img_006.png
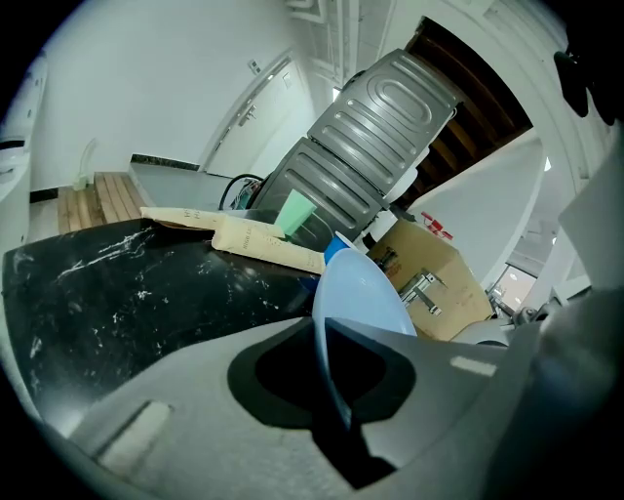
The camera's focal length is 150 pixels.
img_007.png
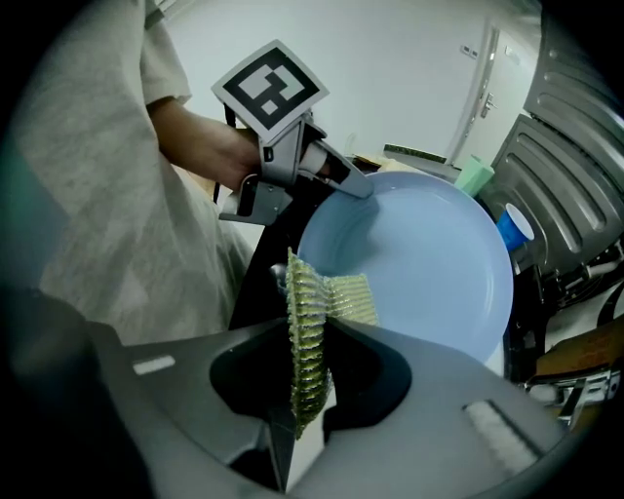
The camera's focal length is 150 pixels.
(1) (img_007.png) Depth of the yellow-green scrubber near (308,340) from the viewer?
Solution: 82mm.
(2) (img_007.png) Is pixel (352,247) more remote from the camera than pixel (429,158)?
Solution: Nope.
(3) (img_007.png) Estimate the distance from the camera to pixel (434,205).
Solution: 166mm.
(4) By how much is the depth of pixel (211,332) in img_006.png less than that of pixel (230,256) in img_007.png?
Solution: 135mm.
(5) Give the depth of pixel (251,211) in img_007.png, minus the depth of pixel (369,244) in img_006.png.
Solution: -1100mm.
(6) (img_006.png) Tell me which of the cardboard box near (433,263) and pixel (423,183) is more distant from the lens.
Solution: Pixel (423,183).
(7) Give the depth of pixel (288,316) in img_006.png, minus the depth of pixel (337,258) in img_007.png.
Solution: -33mm.
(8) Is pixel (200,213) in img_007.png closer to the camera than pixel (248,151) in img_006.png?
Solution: Yep.
